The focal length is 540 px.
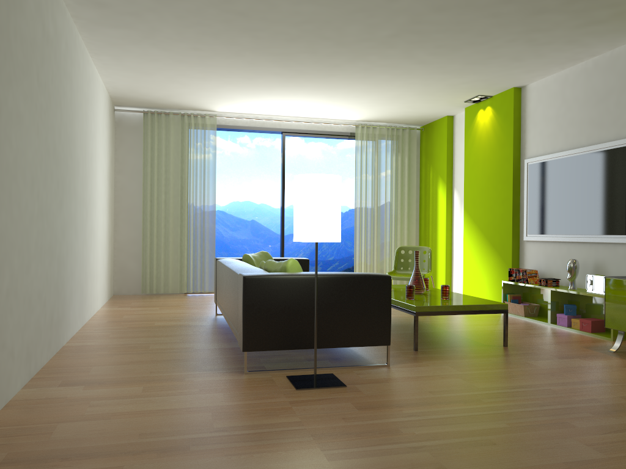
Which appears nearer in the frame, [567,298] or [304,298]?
[304,298]

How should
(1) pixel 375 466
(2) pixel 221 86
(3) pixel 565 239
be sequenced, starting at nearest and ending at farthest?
(1) pixel 375 466 → (3) pixel 565 239 → (2) pixel 221 86

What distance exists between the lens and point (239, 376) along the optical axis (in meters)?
3.38

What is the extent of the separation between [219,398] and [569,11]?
382 centimetres

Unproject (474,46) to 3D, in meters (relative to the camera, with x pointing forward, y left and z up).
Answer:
(4.99, -1.49, 1.73)

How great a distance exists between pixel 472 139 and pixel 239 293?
4748mm

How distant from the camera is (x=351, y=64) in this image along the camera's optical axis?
5.56 meters

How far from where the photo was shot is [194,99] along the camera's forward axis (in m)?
7.08

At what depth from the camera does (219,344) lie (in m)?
4.35

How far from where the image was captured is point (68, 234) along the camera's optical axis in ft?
14.4

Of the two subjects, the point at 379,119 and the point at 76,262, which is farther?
the point at 379,119

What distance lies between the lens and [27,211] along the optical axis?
3164mm

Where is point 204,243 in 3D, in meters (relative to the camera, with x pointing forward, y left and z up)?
(7.78, 1.56, -0.14)

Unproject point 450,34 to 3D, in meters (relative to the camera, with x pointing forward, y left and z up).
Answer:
(4.70, -1.19, 1.73)

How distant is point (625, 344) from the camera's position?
4.50 metres

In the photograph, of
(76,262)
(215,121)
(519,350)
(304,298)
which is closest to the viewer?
(304,298)

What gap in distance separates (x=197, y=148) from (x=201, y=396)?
5345 mm

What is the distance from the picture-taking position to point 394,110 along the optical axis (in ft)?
25.0

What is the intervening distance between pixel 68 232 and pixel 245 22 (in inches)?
88.4

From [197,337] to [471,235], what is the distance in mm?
4134

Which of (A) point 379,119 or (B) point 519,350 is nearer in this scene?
(B) point 519,350

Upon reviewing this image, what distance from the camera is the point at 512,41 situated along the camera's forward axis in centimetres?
486

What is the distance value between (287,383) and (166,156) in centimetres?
523
